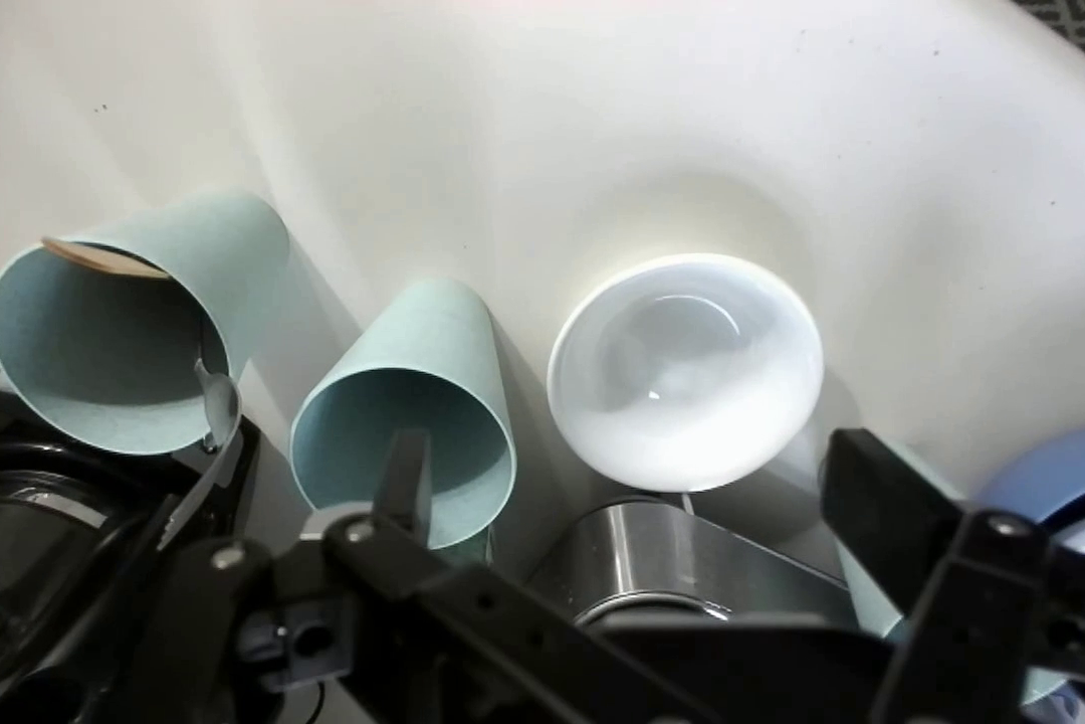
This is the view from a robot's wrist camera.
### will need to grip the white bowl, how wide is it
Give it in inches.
About 5.3 in

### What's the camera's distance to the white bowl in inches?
About 15.8 in

